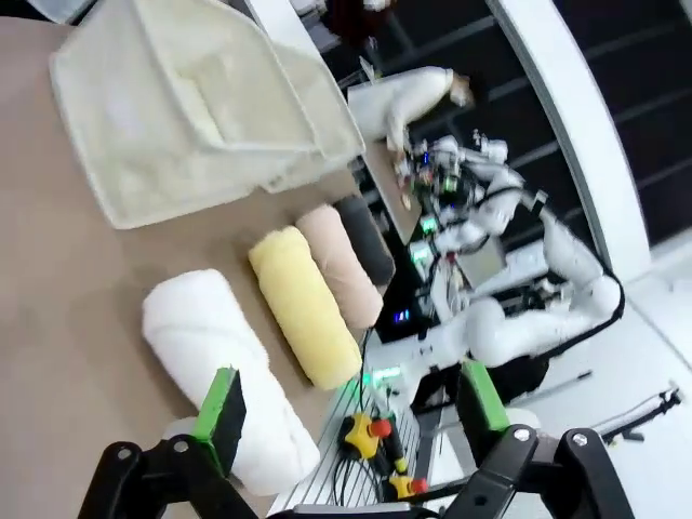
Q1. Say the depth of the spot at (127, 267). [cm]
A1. 32.1 centimetres

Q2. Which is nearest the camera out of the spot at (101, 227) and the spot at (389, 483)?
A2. the spot at (101, 227)

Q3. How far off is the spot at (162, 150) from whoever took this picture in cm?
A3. 28.5 centimetres

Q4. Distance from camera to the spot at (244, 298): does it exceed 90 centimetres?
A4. no

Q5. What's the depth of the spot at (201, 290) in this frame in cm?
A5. 30.3 centimetres

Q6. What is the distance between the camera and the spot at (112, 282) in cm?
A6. 29.9 centimetres

